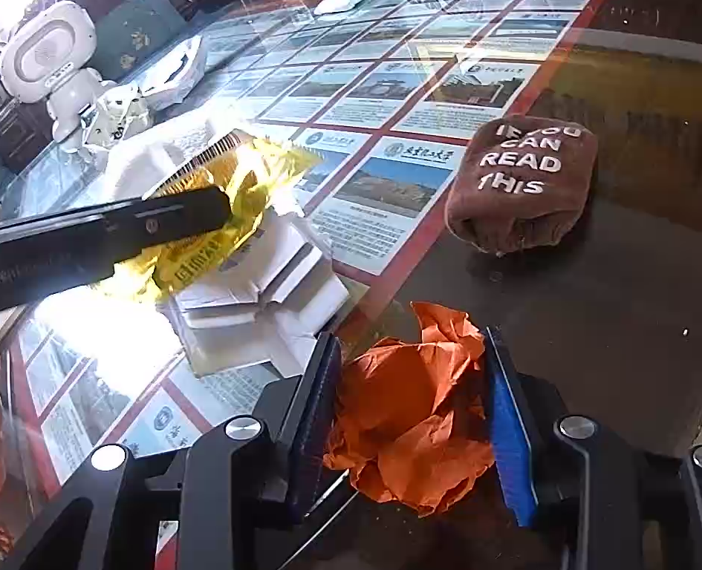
(1) From where the camera sits, does the surface at (302, 569) lie nearer than the crumpled orange paper at (414, 413)? Answer yes or no.
Solution: no
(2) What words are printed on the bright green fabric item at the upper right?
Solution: It's brown, and reads "IF YOU CAN READ THIS"
(3) How far is the surface at (162, 120) from me, looking through this camera? No need to be exact.
Solution: 556mm
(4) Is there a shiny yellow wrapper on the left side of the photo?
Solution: Yes, there is
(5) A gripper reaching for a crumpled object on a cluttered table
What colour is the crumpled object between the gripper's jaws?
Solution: Orange
(6) Is the surface at (397, 132) nearer to the camera than the surface at (310, 254), or the other way round?
Solution: the surface at (310, 254)
